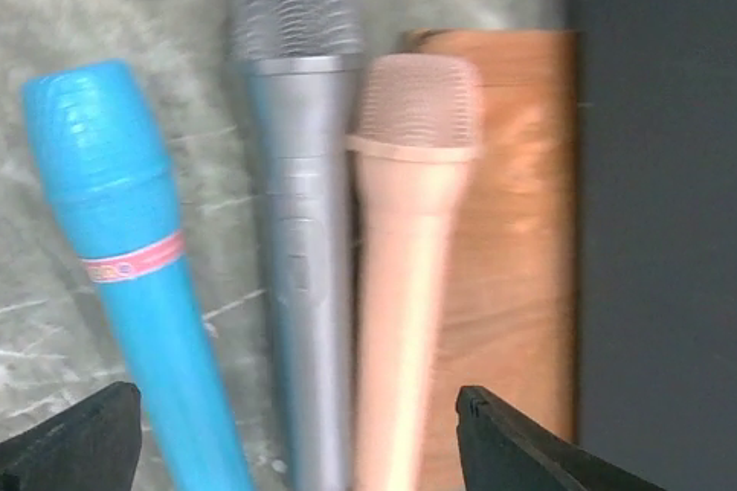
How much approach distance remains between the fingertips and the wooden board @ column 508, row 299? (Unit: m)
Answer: ~0.128 m
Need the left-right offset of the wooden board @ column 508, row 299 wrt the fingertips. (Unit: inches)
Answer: 3.8 in right
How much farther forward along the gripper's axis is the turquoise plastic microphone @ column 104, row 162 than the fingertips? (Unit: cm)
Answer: ~9.0 cm
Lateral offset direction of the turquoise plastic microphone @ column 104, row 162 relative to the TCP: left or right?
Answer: left
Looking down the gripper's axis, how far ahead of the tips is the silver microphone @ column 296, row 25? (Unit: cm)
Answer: ~13.3 cm
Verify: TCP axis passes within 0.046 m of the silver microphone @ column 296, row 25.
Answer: yes
